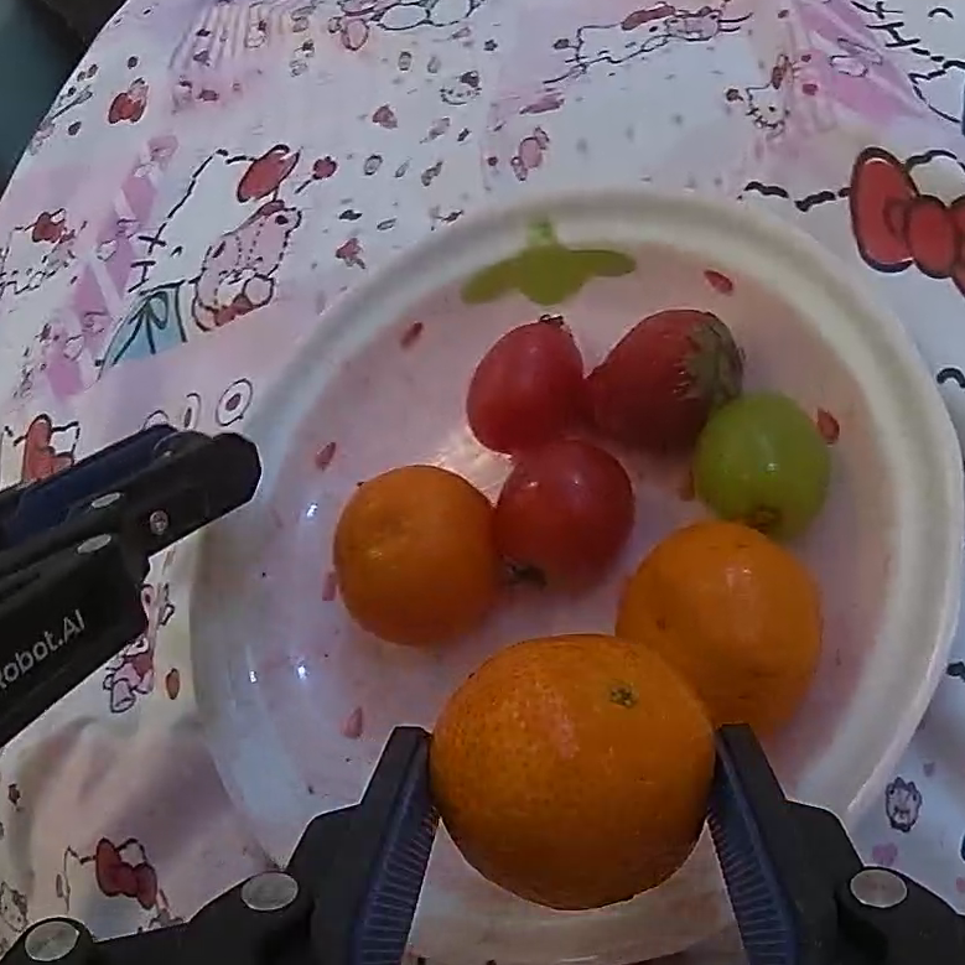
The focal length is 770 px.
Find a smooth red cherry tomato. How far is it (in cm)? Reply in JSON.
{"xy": [564, 510], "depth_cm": 17.0}
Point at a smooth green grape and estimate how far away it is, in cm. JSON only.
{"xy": [762, 463], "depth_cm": 15.2}
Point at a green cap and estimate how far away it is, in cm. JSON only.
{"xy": [716, 357], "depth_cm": 16.6}
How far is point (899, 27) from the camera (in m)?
0.187
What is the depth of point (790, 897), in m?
0.074
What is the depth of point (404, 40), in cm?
29.0
